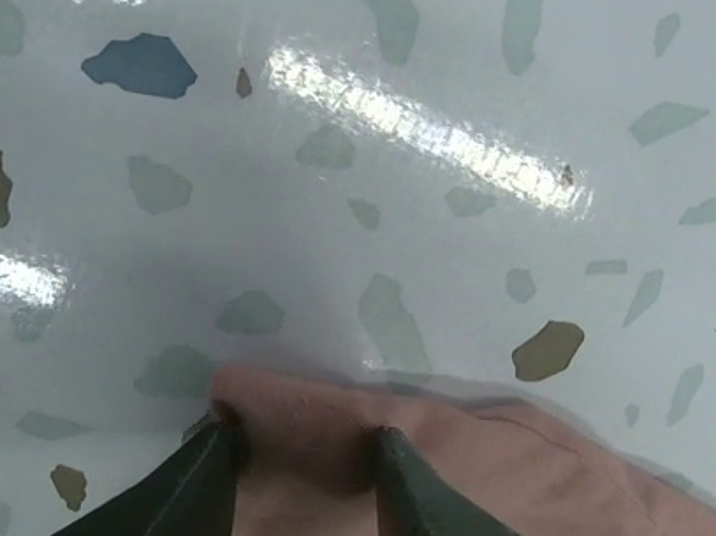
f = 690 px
Give the depth of pixel column 428, row 231 relative to the camera. Round it. Reply in plain English. Answer: Depth: 15 centimeters.
Ranking pixel column 173, row 473 and pixel column 338, row 391 by distance from the camera, which comes out farther? Reply in plain English. Answer: The farther one is pixel column 338, row 391.
Camera-to-pixel column 322, row 375 range? Round it. Reply in plain English. Answer: Around 15 centimeters.
